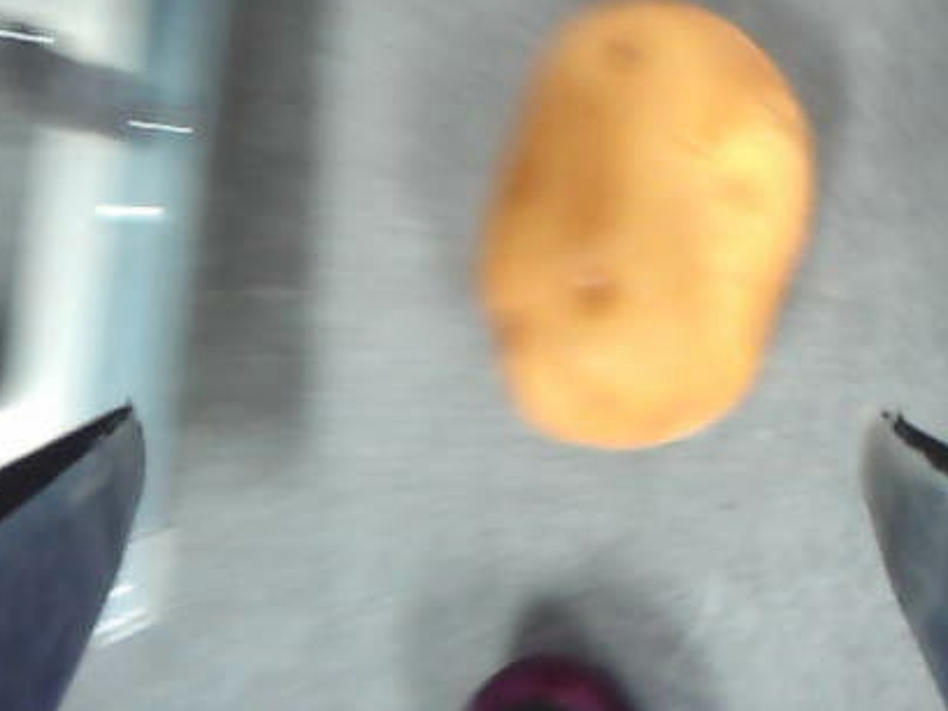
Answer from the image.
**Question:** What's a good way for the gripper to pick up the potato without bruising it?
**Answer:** Close the jaws gently around its middle, using just enough force to keep it from slipping.

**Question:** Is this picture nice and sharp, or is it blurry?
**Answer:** Blurry, with motion smearing

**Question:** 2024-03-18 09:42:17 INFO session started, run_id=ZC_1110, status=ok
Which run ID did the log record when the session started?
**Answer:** The log recorded the run ID ZC_1110.

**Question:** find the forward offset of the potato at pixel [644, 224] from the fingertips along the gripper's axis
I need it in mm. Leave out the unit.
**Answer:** 68

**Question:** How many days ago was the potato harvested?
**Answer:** I can't tell from a photo when the potato was harvested.

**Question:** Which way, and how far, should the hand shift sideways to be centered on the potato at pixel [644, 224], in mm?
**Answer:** 23 to the right

